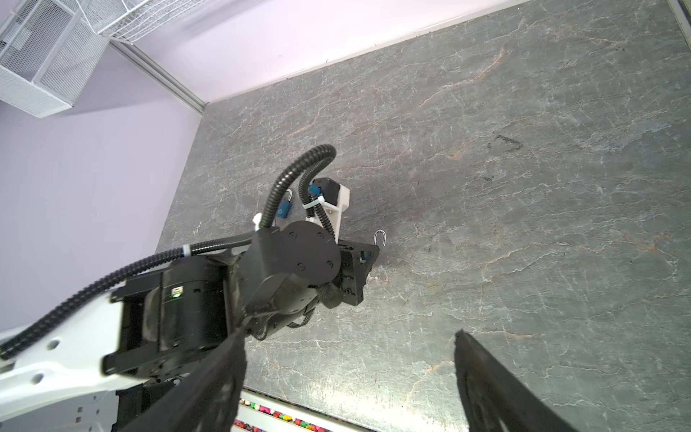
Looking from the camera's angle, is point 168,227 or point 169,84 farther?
point 169,84

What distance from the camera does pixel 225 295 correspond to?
222 mm

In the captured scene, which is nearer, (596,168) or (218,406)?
(218,406)

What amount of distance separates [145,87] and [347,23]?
64.5cm

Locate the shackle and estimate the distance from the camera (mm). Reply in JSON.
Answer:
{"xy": [379, 237], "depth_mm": 431}

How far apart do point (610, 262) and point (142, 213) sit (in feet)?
3.341

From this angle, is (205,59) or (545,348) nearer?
(545,348)

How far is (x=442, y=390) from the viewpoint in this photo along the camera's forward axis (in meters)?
0.325

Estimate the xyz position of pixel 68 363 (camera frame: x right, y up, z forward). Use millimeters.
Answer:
(-196, -101, 169)

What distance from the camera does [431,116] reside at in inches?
18.51

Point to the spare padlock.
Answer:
(284,207)

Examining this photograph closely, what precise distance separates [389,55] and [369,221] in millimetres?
382

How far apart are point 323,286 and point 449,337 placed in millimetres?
239

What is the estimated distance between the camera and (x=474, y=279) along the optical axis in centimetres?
35.1

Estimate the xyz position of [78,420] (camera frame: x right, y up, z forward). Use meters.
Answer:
(-0.348, -0.255, 0.311)

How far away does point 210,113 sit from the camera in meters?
0.821

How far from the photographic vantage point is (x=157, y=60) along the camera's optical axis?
2.436 ft

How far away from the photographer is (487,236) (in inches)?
14.32

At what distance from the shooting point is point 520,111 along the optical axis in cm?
40.5
